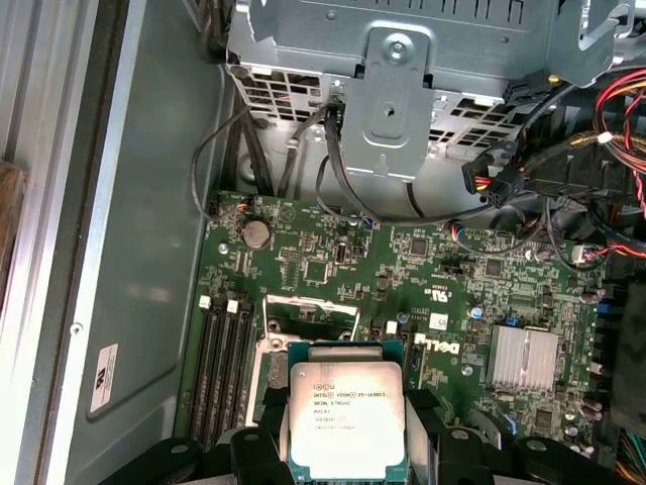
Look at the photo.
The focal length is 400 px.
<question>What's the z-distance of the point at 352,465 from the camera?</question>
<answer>143 mm</answer>
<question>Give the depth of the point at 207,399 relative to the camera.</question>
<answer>297 mm</answer>
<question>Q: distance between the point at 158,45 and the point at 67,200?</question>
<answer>92 mm</answer>
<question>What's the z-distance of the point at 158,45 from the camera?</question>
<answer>196 mm</answer>
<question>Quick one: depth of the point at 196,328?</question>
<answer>301 mm</answer>
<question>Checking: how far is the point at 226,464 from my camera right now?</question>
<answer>100 mm</answer>
